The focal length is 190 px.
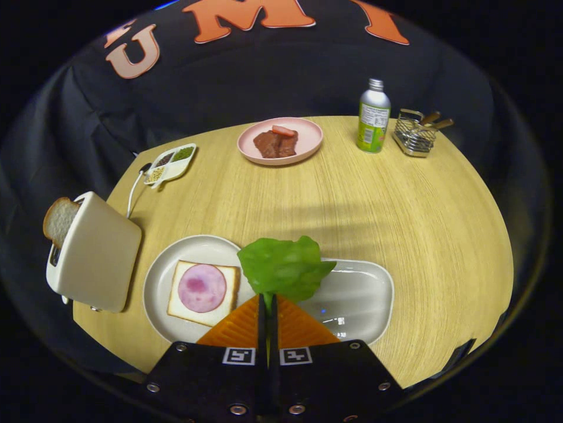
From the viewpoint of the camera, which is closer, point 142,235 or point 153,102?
point 142,235

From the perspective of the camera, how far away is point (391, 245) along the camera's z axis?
9.83 inches

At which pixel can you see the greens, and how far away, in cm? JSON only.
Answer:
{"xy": [284, 267], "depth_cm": 15.1}

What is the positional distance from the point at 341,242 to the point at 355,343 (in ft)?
0.69

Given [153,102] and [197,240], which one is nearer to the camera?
[197,240]

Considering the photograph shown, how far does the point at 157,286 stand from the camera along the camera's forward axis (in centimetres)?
23.9

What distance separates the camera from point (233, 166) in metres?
0.42

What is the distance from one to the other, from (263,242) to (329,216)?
0.520 feet

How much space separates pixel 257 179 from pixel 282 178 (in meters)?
0.05

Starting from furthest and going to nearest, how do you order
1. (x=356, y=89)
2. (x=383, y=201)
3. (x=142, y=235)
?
(x=356, y=89) → (x=142, y=235) → (x=383, y=201)

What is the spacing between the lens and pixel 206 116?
603 millimetres

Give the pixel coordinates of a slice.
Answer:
[58,220]

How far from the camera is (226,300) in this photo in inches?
8.51

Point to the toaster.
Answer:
[97, 255]

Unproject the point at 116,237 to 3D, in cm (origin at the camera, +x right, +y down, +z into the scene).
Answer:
(-29.1, 4.8, 24.5)

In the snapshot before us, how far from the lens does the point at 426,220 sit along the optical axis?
0.26 meters

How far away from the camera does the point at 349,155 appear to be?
1.252ft

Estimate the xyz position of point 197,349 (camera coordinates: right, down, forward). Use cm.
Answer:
(-3.7, 7.1, 5.9)

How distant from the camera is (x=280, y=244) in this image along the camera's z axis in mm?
168

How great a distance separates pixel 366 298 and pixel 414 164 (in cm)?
33.7
